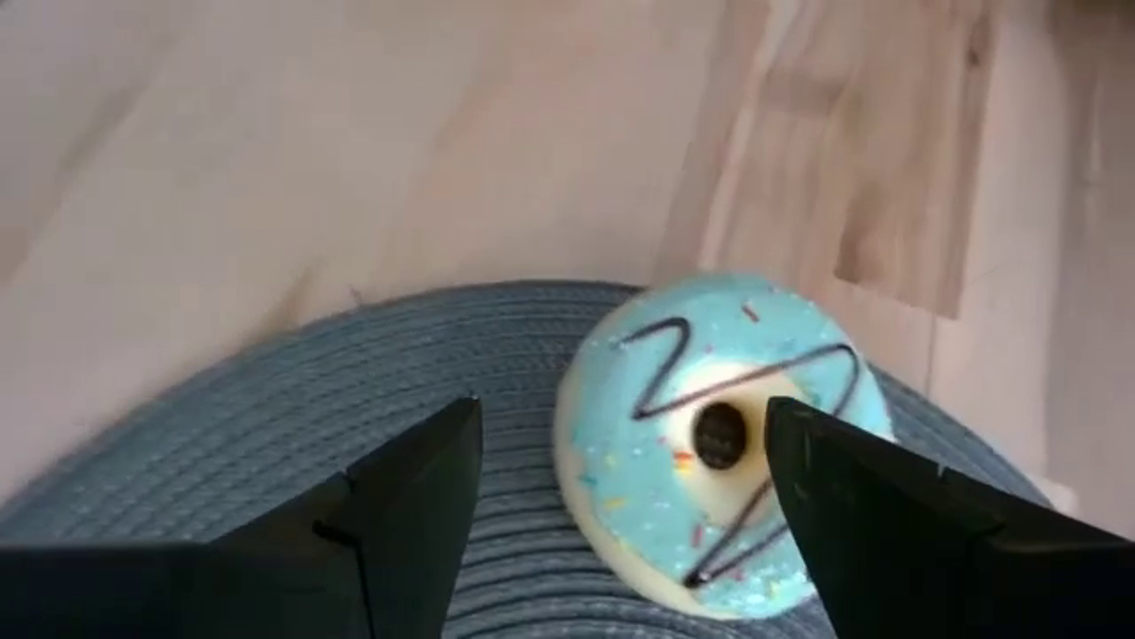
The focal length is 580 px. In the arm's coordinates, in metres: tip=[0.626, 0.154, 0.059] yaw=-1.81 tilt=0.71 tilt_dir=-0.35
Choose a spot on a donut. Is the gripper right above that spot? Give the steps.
Donut: at (712, 442)
Spot straight below the gripper: (611, 441)
Offset right in the picture ~ 0.025 m
Offset up in the picture ~ 0.001 m
Picture right, in the arm's axes = (cos(yaw), sin(yaw)) = (cos(-1.81), sin(-1.81)) = (-0.237, -0.972)
Picture up, in the arm's axes = (-sin(yaw), cos(yaw)) = (0.972, -0.237)
Move = offset right * picture right + offset up * picture up = 0.025 * (-0.237, -0.972) + 0.001 * (0.972, -0.237) = (-0.005, -0.025) m
Target = tip + move = (0.626, 0.154) + (-0.005, -0.025) = (0.621, 0.129) m
Distance to move = sqrt((-0.005)**2 + (-0.025)**2) = 0.025 m
Lined up (within 0.02 m)? 0.025 >= 0.02, so no
